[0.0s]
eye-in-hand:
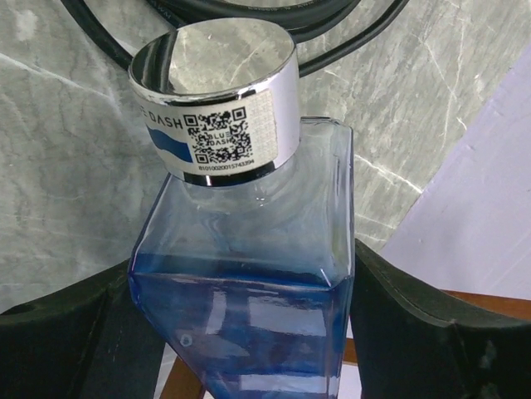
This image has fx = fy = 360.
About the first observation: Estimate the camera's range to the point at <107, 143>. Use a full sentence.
The point at <107, 143> appears at a camera distance of 14 cm.
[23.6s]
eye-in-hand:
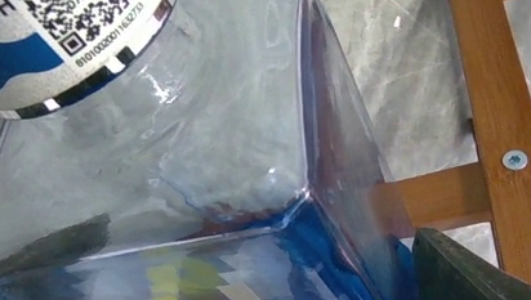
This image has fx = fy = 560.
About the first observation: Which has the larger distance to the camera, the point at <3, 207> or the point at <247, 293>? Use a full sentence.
Between the point at <247, 293> and the point at <3, 207>, the one that lies farther from the camera is the point at <3, 207>.
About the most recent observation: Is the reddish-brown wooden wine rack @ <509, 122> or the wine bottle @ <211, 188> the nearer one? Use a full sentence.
Between the reddish-brown wooden wine rack @ <509, 122> and the wine bottle @ <211, 188>, the lens is nearest to the wine bottle.
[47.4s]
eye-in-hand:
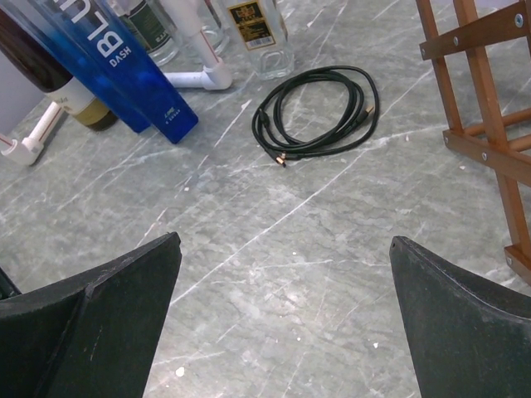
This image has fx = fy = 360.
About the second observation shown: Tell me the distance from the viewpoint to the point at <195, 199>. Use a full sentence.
Measured from the camera, the point at <195, 199> is 8 cm away.
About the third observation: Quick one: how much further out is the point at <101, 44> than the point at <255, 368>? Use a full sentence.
The additional distance from the camera to the point at <101, 44>, beyond the point at <255, 368>, is 7 cm.
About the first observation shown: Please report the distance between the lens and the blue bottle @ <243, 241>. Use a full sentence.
The depth of the blue bottle @ <243, 241> is 8 cm.
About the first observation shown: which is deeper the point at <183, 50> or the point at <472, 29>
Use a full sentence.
Of the point at <183, 50> and the point at <472, 29>, the camera is farther from the point at <472, 29>.
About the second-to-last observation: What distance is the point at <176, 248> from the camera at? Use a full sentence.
In camera coordinates, the point at <176, 248> has a depth of 8 cm.
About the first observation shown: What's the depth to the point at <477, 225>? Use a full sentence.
The distance from the camera to the point at <477, 225> comes out to 31 cm.
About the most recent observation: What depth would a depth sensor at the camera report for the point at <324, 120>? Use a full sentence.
The distance from the camera to the point at <324, 120> is 51 cm.
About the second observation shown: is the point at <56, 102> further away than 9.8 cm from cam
No
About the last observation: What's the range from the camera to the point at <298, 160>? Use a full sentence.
The point at <298, 160> sits 49 cm from the camera.
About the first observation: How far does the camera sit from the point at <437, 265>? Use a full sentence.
The point at <437, 265> lies at roughly 34 cm from the camera.
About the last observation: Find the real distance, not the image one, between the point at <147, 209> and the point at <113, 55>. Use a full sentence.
The actual distance between the point at <147, 209> and the point at <113, 55> is close to 21 cm.
